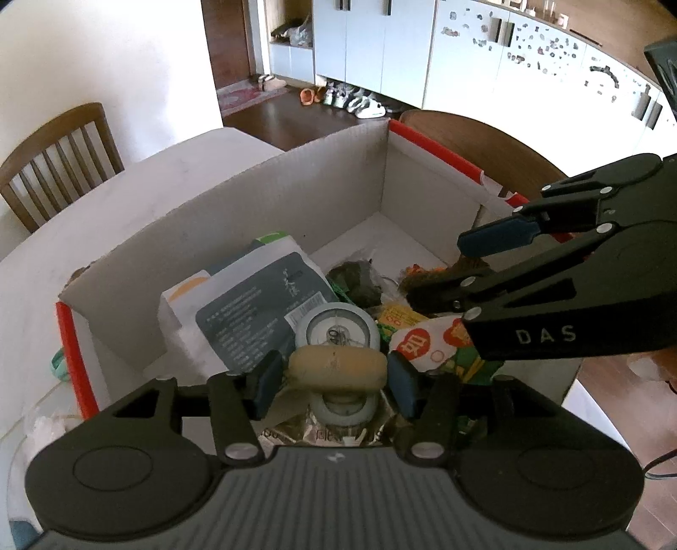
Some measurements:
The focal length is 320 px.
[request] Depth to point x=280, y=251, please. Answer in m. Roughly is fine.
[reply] Its depth is about 0.21 m.
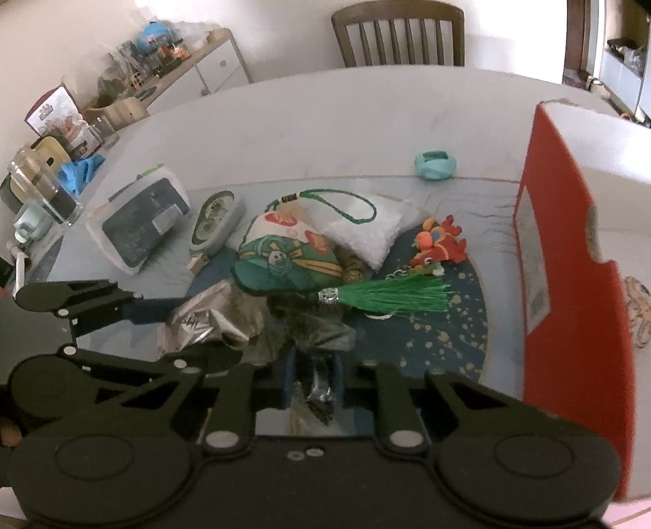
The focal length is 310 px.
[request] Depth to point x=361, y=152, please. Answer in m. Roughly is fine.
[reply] Its depth is about 0.32 m.
